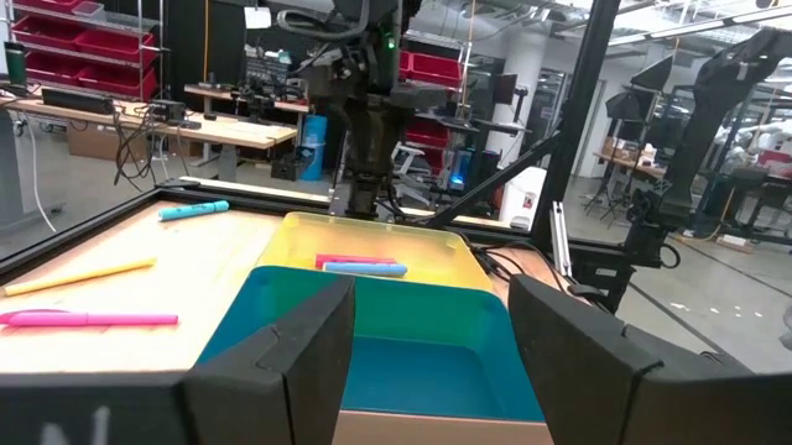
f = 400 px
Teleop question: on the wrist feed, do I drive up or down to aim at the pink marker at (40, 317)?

Down

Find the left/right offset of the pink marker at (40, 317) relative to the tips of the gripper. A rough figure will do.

Left 13 inches

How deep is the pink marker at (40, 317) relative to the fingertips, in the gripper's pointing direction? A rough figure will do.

Approx. 8 inches

